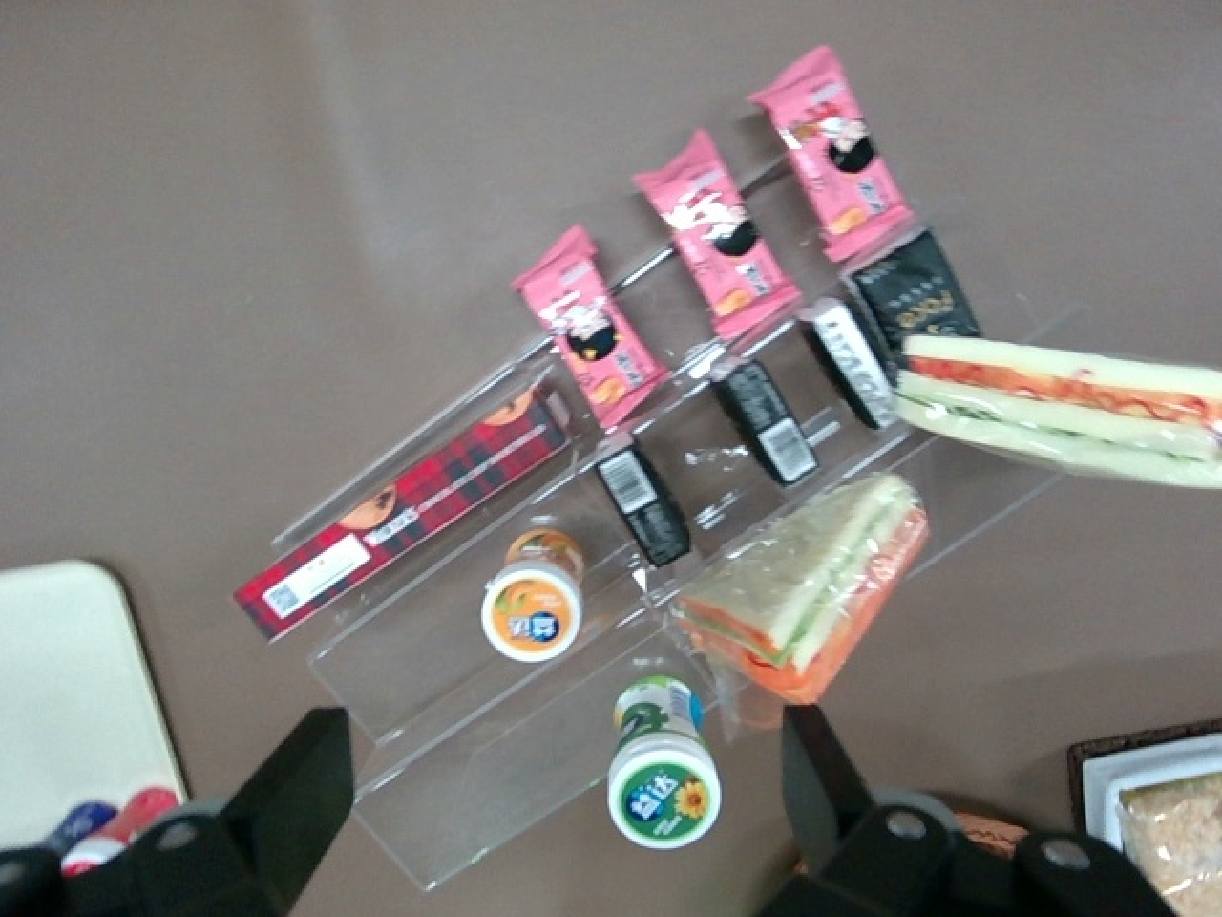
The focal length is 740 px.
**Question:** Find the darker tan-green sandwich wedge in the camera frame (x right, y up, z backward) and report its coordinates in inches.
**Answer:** [3.5, -2.2, -13.3]

